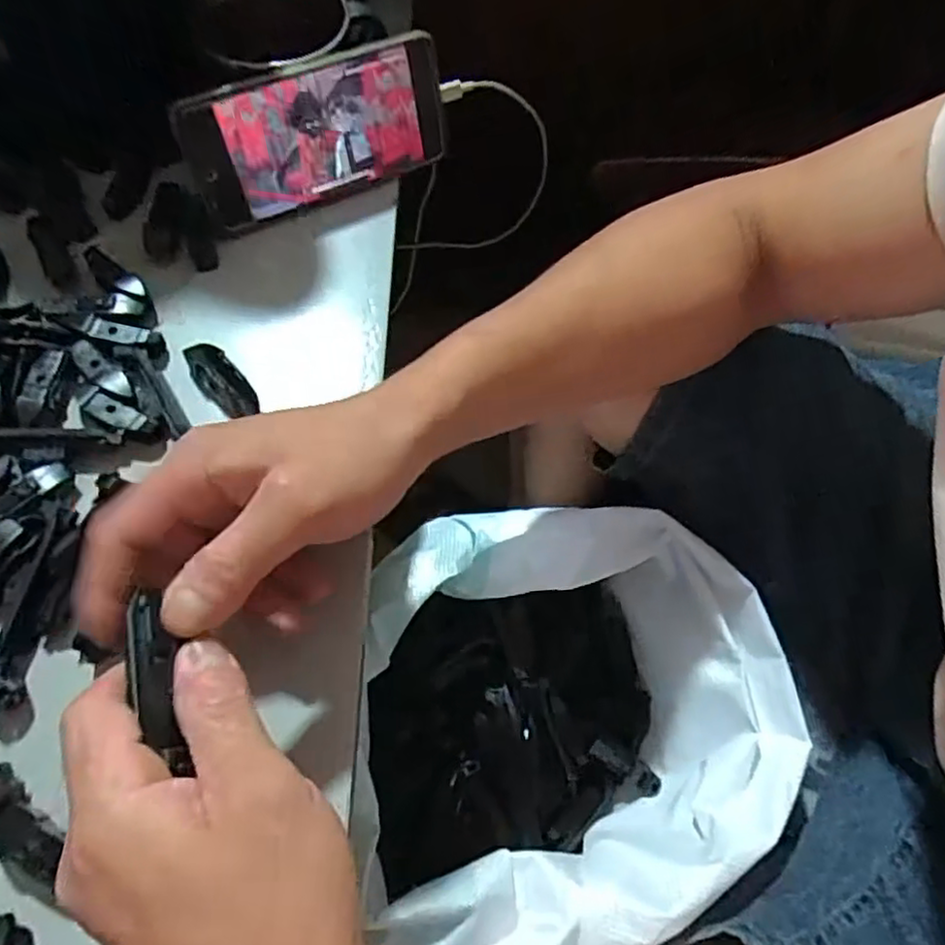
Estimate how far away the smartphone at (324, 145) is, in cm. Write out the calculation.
Edge pixels: (191, 173), (440, 90)
True size parallel to the image plane ~ 15.6 cm
Size in pixels = sqrt((440 - 191)**2 + (173 - 90)**2) = 262 px
Focal length ~ 670 px
Distance from the camera = focal length * true size / size in pixels = 670 * 15.6 / 262 = 39.9 cm
